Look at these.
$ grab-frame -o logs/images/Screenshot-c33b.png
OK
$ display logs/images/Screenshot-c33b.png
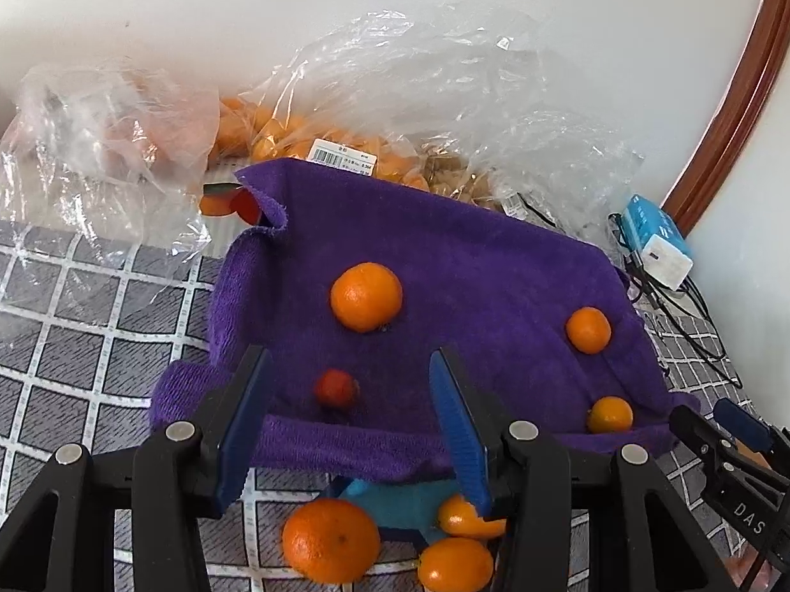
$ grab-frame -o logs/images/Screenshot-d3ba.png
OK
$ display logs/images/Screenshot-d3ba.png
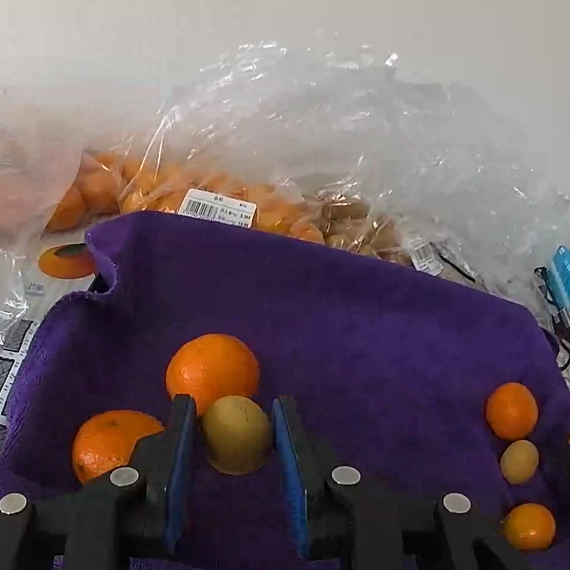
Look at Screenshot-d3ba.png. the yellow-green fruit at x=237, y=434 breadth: 2.0 centimetres
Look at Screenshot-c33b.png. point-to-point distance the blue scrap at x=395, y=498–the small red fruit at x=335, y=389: 6.6 centimetres
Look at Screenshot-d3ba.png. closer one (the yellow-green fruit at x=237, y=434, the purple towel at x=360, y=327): the yellow-green fruit
